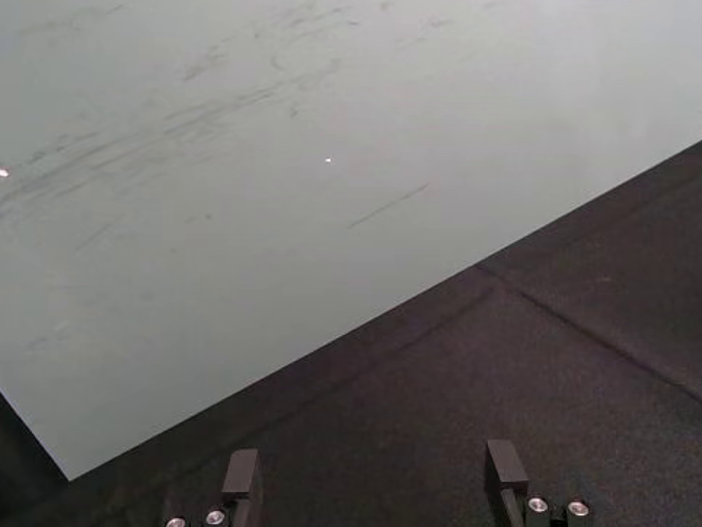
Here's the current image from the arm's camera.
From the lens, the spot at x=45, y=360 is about 68cm away.
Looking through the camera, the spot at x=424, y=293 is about 64cm away.
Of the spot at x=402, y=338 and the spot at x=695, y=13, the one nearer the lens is the spot at x=402, y=338.
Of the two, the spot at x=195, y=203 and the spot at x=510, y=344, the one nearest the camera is the spot at x=510, y=344.
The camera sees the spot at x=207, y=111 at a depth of 64cm.
